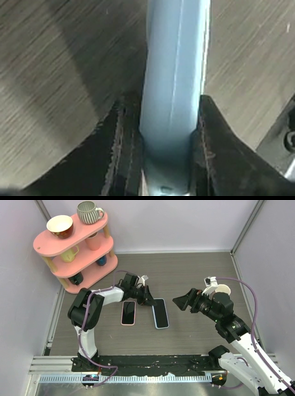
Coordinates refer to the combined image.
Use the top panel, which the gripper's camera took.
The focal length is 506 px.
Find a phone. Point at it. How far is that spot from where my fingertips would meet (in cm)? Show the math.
Where the fingertips would meet: pixel (164, 99), depth ~ 14.9 cm
Phone: pixel (181, 35), depth ~ 11.9 cm
Ahead = object depth - fingertip depth = 11.9 - 14.9 = -3.0 cm
Right of the fingertips ~ 0.5 cm
Down from the fingertips ~ -1.9 cm
Distance = sqrt(ahead**2 + right**2 + down**2) = sqrt((-3.0)**2 + 0.5**2 + (-1.9)**2) = 3.6 cm
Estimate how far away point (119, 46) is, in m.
0.217
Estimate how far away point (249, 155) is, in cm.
9.3
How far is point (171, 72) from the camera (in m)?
0.115
